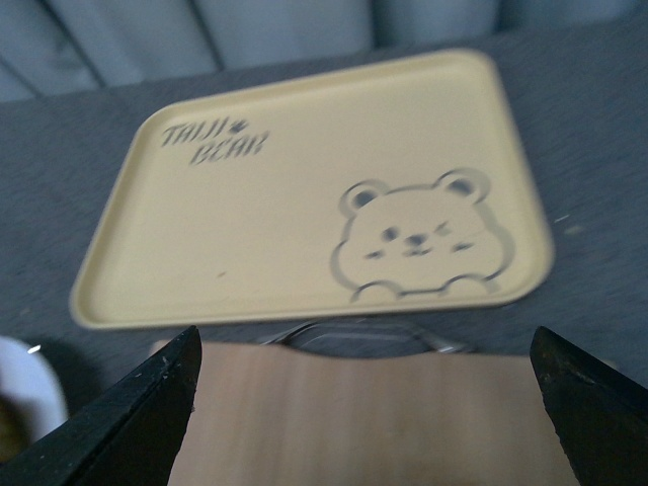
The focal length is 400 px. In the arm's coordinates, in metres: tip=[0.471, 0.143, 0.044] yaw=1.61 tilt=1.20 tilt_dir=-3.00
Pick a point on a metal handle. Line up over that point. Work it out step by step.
Metal handle: at (355, 333)
Spot straight below the gripper: (398, 435)
Offset right in the image ≈ -0.019 m
Offset up in the image ≈ 0.056 m
Image right, in the arm's axes = (cos(yaw), sin(yaw)) = (cos(1.61), sin(1.61)) = (-0.039, 0.999)
Image up, in the arm's axes = (-sin(yaw), cos(yaw)) = (-0.999, -0.039)
Move = offset right * image right + offset up * image up = -0.019 * (-0.039, 0.999) + 0.056 * (-0.999, -0.039) = (-0.055, -0.021) m
Target = tip + move = (0.471, 0.143) + (-0.055, -0.021) = (0.416, 0.122) m
Distance to move = sqrt((-0.055)^2 + (-0.021)^2) = 0.059 m
Lined up before moving (within 0.02 m)? 0.059 >= 0.02, so no
